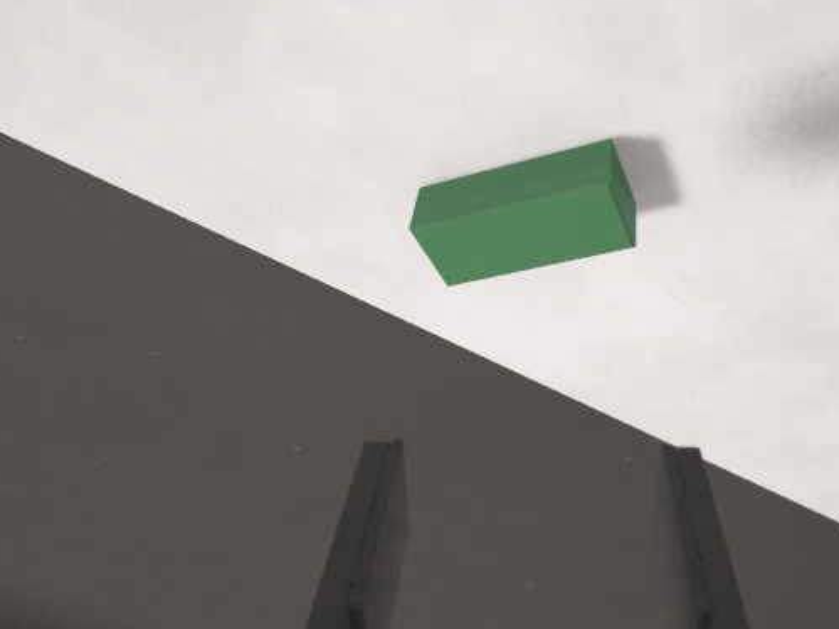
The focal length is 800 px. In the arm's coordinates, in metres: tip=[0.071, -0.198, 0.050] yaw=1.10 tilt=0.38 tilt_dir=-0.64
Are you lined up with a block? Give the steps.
Block: pixel (527, 214)
Spot straight below the gripper: (563, 139)
Offset right in the image ≈ -0.008 m
Offset up in the image ≈ -0.009 m
Image right, in the arm's axes = (cos(yaw), sin(yaw)) = (cos(1.10), sin(1.10)) = (0.454, 0.891)
Image up, in the arm's axes = (-sin(yaw), cos(yaw)) = (-0.891, 0.454)
Move = offset right * image right + offset up * image up = -0.008 * (0.454, 0.891) + (-0.009) * (-0.891, 0.454) = (0.004, -0.011) m
New position = tip + move = (0.071, -0.198) + (0.004, -0.011) = (0.075, -0.209) m
Length of the move = sqrt(0.004^2 + (-0.011)^2) = 0.012 m
Lined up (within 0.02 m)? 0.012 < 0.02, so yes
